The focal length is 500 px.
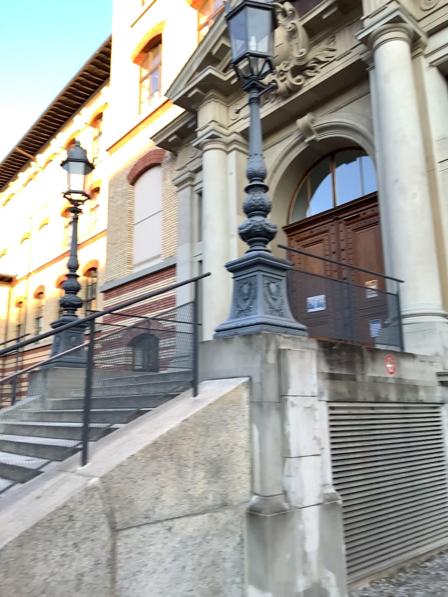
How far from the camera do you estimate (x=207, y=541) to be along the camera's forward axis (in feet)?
11.5

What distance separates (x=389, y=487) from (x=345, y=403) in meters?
1.09

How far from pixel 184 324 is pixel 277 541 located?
1789 millimetres

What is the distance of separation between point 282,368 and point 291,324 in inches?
21.7

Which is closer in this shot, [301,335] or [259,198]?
[301,335]

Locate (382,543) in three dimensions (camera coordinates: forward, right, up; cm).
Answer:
(473, 152, -240)

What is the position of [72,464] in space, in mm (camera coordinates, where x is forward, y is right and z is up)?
(3182, -967, -1104)

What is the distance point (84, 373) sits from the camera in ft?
11.0

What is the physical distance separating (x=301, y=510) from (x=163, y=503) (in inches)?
45.1

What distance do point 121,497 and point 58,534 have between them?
444mm

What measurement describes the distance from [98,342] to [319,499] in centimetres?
218

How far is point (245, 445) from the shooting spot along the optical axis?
12.7 feet

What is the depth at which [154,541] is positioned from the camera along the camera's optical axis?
3.20 meters

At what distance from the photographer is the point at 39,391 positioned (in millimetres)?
3131

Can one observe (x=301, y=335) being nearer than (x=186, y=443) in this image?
No

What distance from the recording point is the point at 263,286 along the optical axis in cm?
448

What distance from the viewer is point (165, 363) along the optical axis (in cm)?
394

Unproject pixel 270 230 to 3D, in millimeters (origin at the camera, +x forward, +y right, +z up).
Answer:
(4785, 460, 591)

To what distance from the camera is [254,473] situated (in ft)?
12.6

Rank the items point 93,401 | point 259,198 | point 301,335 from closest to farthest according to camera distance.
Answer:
1. point 93,401
2. point 301,335
3. point 259,198

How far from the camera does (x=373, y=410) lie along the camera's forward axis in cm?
493

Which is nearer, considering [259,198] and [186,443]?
[186,443]

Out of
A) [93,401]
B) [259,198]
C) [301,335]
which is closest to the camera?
[93,401]
